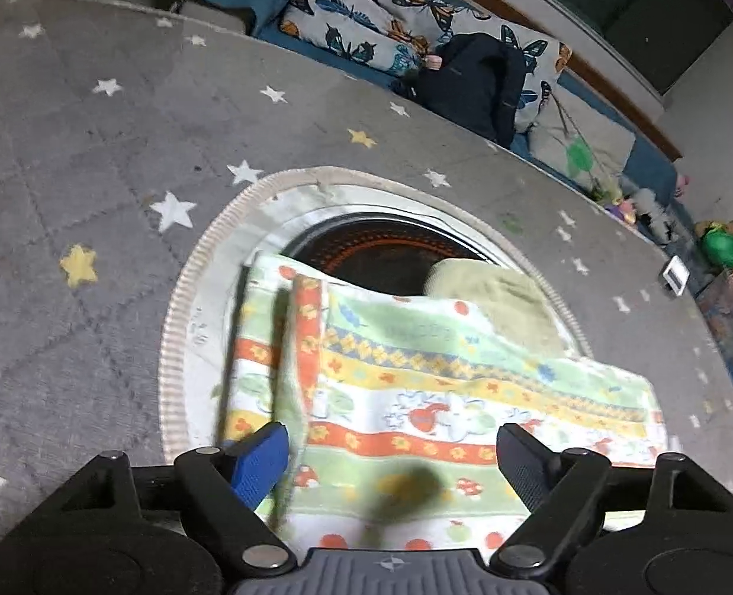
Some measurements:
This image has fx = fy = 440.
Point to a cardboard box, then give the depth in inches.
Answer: I don't see a cardboard box.
From the camera's point of view, is the patterned cloth at (451, 380) more than 3.7 inches away?
Answer: Yes
what is distance between the surface at (722, 158) and the surface at (176, 416)
Give it in inches.
Answer: I get 120.3 inches.
olive cloth visible?
Answer: Yes
